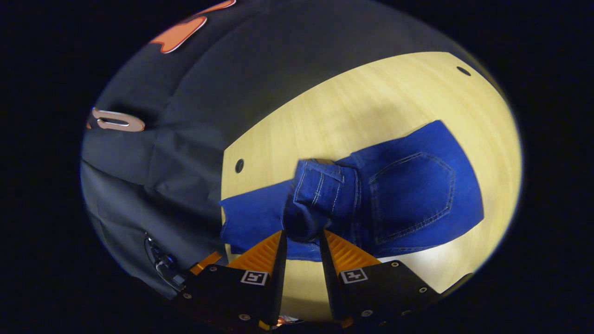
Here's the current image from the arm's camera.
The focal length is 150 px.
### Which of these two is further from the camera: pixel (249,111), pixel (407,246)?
Farther: pixel (249,111)

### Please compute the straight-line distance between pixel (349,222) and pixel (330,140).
roughly 19.7 cm

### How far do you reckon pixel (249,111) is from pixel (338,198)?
Roughly 38.4 cm.

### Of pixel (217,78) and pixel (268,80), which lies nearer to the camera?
It looks like pixel (217,78) is nearer.

